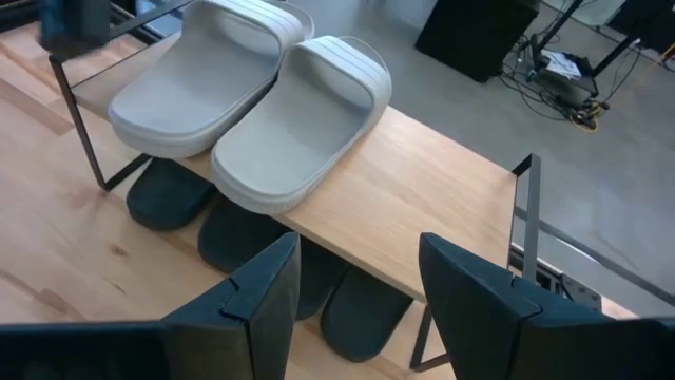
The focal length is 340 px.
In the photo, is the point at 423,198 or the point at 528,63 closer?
the point at 423,198

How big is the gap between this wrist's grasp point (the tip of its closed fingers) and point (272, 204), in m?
0.159

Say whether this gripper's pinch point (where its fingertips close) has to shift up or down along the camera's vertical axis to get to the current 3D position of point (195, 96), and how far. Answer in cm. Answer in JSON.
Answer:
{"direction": "up", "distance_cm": 9.3}

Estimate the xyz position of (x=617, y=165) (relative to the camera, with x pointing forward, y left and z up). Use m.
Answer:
(2.426, -2.015, 0.161)

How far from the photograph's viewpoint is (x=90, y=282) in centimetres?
33.7

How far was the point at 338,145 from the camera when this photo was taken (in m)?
0.303

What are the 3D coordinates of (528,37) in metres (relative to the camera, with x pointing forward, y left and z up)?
(2.869, -1.629, 1.269)

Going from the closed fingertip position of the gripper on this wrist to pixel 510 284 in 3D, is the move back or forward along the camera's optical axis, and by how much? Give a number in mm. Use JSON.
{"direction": "back", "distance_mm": 37}

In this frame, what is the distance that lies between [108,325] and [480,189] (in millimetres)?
367

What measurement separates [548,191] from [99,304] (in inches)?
89.69

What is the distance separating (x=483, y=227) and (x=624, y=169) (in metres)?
2.853

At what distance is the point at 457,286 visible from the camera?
3.23 inches

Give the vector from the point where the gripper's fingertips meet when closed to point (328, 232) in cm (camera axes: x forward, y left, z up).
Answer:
(16.7, 1.7, -1.8)

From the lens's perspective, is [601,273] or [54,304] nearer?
[54,304]

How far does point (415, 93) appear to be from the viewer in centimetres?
222.0

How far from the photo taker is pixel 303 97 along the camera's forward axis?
0.323 m

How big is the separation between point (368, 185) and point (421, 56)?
245.4cm

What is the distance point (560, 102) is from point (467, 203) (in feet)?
9.599

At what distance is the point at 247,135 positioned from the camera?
0.271 metres

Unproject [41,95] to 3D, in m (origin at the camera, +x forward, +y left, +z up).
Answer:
(0.447, 0.389, 0.121)

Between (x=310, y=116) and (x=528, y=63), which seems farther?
(x=528, y=63)

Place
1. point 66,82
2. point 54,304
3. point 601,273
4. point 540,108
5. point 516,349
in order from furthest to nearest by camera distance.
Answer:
1. point 540,108
2. point 601,273
3. point 54,304
4. point 66,82
5. point 516,349

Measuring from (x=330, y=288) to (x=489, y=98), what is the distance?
2.464 meters

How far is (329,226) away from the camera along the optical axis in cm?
28.0

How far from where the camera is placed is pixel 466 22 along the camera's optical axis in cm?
223.8

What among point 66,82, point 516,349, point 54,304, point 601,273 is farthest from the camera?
point 601,273

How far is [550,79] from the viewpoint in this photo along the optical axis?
2.714 meters
